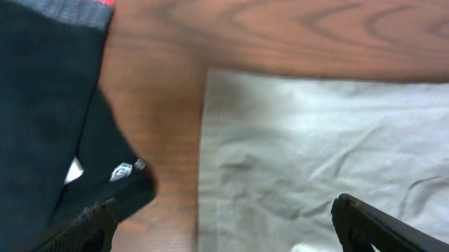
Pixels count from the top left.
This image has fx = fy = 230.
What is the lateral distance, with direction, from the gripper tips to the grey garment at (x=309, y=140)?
Right 98 mm
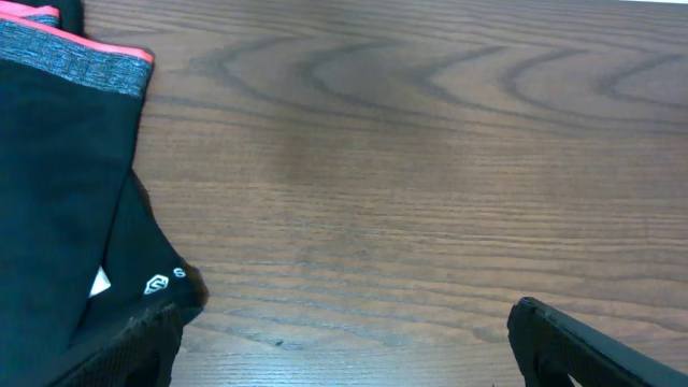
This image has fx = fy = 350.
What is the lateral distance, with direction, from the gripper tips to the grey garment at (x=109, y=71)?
Left 210 mm
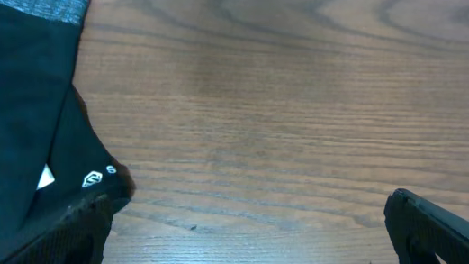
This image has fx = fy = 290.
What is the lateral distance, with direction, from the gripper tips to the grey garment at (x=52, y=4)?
Left 211 mm
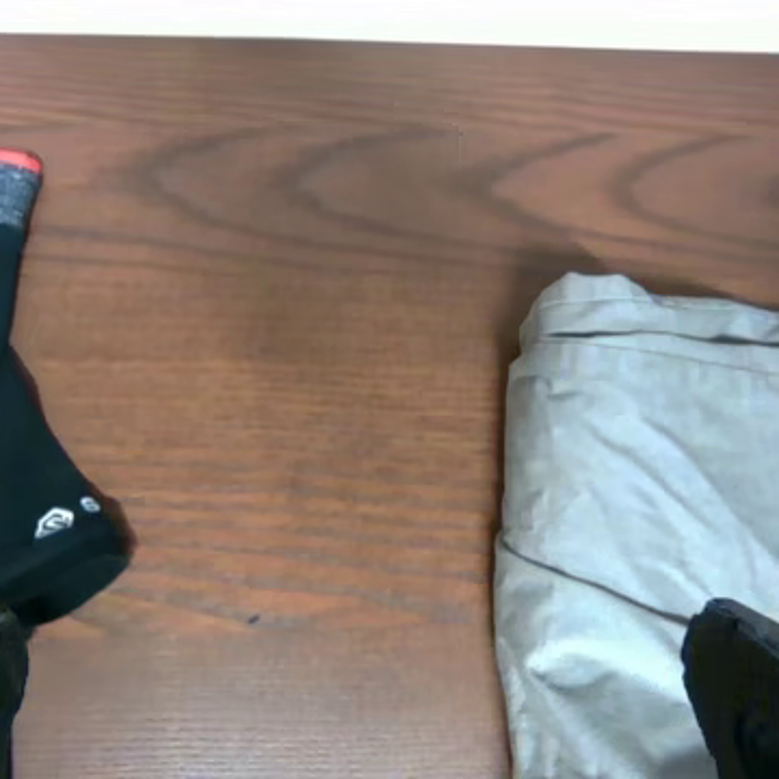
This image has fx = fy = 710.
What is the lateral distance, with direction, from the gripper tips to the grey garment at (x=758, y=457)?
Right 204 mm
